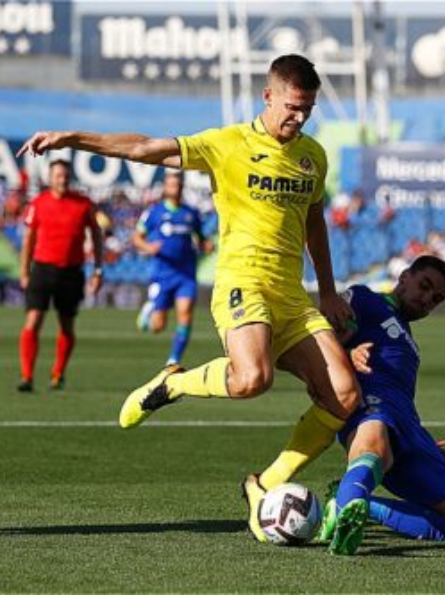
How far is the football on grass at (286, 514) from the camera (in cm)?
878.9
